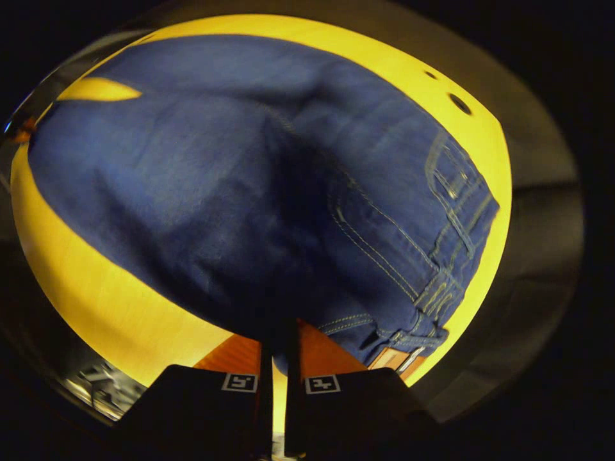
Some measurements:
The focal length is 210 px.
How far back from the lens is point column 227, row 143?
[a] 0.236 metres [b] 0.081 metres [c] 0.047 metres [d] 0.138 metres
[d] 0.138 metres

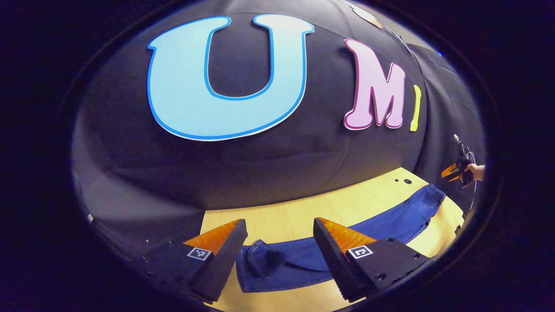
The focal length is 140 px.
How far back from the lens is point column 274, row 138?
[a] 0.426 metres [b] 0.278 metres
[b] 0.278 metres

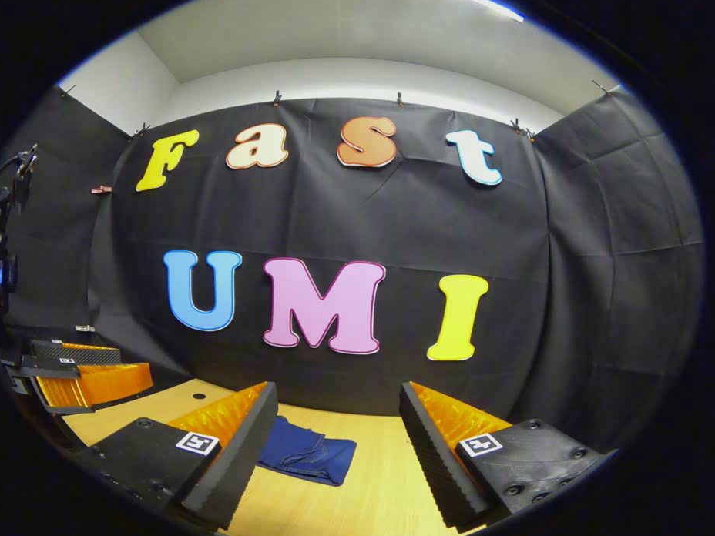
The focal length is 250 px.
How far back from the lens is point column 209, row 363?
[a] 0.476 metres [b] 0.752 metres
[b] 0.752 metres

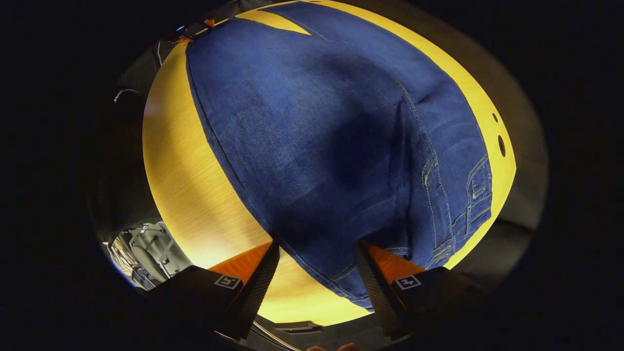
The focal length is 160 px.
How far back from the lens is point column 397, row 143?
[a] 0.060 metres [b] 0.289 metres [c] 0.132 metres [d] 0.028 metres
[c] 0.132 metres

